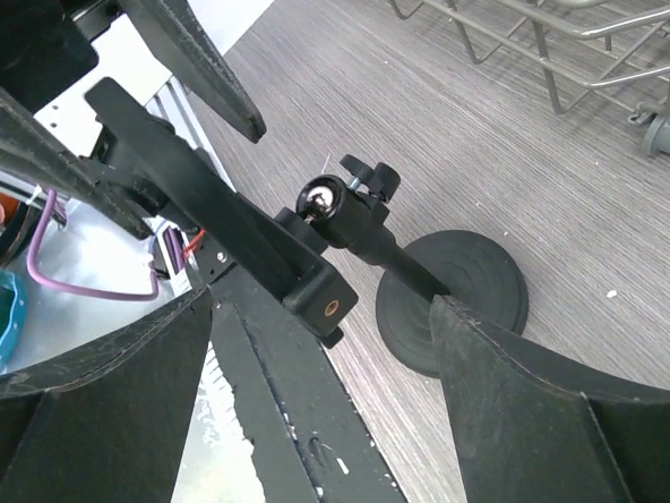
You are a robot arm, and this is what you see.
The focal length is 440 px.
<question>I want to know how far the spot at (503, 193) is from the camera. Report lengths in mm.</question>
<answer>342</answer>
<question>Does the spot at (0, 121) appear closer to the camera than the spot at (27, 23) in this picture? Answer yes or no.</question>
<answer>Yes.</answer>
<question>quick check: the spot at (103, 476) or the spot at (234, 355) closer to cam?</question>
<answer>spot at (103, 476)</answer>
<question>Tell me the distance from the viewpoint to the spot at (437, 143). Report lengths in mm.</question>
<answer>391</answer>
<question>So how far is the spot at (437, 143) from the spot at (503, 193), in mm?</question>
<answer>80</answer>
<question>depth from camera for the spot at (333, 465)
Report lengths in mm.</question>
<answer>335</answer>
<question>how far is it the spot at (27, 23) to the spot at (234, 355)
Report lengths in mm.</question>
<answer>323</answer>
